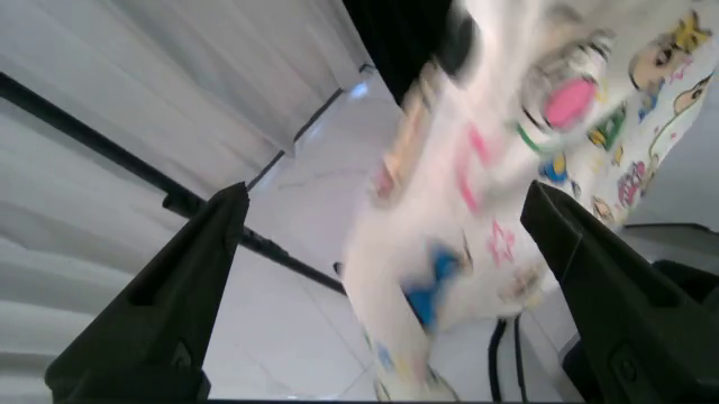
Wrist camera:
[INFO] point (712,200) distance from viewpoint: 0.77 meters.
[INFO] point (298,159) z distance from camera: 1.55 meters.
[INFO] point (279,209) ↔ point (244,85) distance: 0.49 meters.
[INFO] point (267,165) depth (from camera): 1.60 meters.
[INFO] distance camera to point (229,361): 1.25 meters.
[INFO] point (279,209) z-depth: 1.47 meters.
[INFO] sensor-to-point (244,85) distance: 1.34 meters.
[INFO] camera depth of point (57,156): 1.06 meters.
